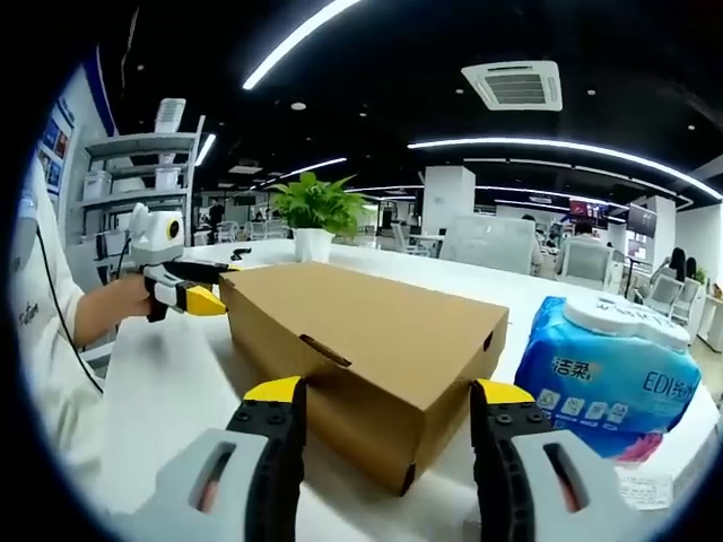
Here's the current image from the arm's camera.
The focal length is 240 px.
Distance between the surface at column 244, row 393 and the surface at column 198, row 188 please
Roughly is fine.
Approx. 6406 mm.

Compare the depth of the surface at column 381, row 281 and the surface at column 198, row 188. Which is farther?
The surface at column 198, row 188.

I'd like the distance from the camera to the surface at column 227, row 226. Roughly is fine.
Approx. 4497 mm.

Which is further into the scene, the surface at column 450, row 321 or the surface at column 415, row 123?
The surface at column 415, row 123.

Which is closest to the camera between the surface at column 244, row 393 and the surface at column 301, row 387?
The surface at column 301, row 387.

